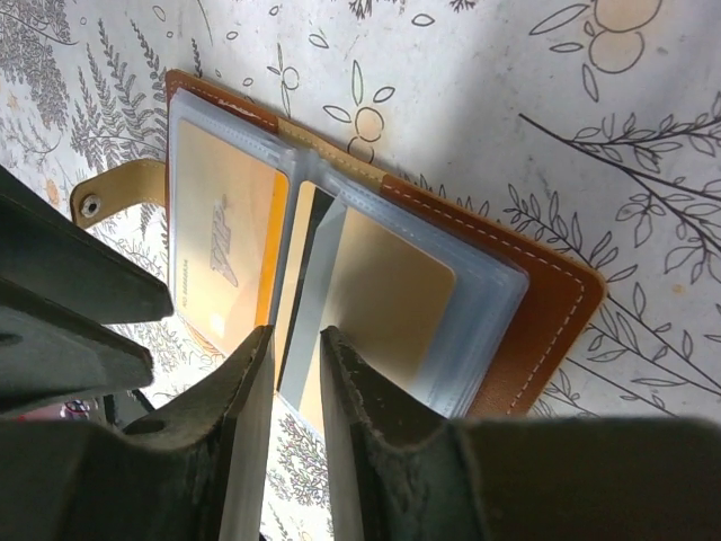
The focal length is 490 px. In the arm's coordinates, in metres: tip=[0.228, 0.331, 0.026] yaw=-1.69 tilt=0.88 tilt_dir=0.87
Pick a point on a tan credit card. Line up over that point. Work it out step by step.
Tan credit card: at (229, 196)
Where the gripper would land: (341, 312)
Error right in the picture ~ -0.038 m
Error up in the picture ~ 0.036 m
Picture right, in the arm's axes = (cos(yaw), sin(yaw)) = (cos(-1.69), sin(-1.69)) = (-0.119, -0.993)
Picture up, in the arm's axes = (-sin(yaw), cos(yaw)) = (0.993, -0.119)
Move = error right * picture right + error up * picture up = -0.038 * (-0.119, -0.993) + 0.036 * (0.993, -0.119) = (0.040, 0.033) m
Target = tip + move = (0.228, 0.331) + (0.040, 0.033) = (0.268, 0.364) m
Length of the move = sqrt(0.040**2 + 0.033**2) = 0.052 m
Lined up to begin with (within 0.02 m)? 0.052 >= 0.02, so no
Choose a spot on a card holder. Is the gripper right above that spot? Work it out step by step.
Card holder: at (563, 295)
Where the gripper would land: (341, 312)
Error right in the picture ~ 0.066 m
Error up in the picture ~ 0.031 m
Picture right, in the arm's axes = (cos(yaw), sin(yaw)) = (cos(-1.69), sin(-1.69)) = (-0.119, -0.993)
Picture up, in the arm's axes = (-sin(yaw), cos(yaw)) = (0.993, -0.119)
Move = error right * picture right + error up * picture up = 0.066 * (-0.119, -0.993) + 0.031 * (0.993, -0.119) = (0.023, -0.069) m
Target = tip + move = (0.228, 0.331) + (0.023, -0.069) = (0.251, 0.262) m
Length of the move = sqrt(0.023**2 + (-0.069)**2) = 0.073 m
Lined up (within 0.02 m)? 0.073 >= 0.02, so no
